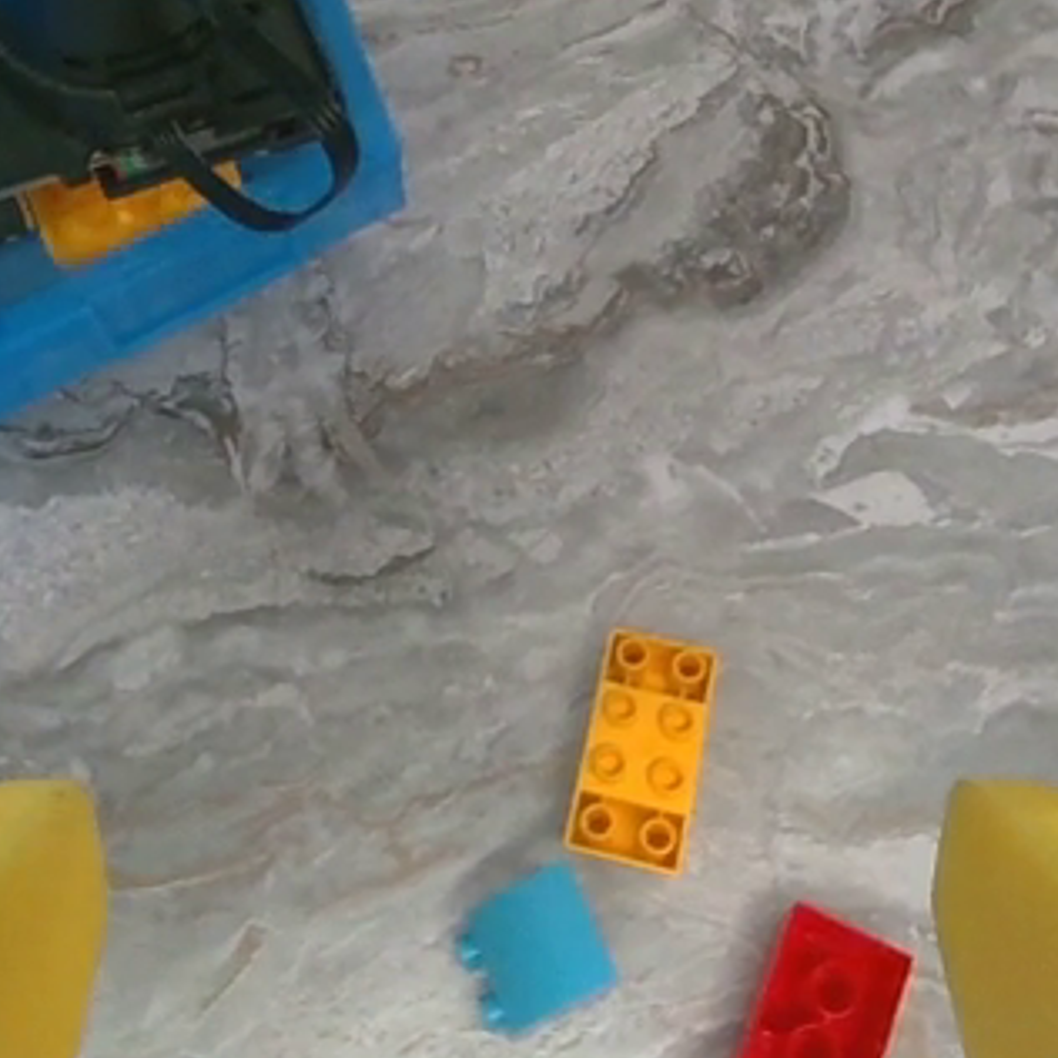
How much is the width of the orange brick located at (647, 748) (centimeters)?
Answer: The orange brick located at (647, 748): about 3.2 centimeters.
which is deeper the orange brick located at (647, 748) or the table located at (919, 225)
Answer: Looks like the table.
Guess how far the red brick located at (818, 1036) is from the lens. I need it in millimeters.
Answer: I'd say 323 millimeters.
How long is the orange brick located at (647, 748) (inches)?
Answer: Looks like 2.5 inches.
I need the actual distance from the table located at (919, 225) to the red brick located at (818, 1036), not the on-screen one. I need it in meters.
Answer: Somewhere around 0.277 meters.
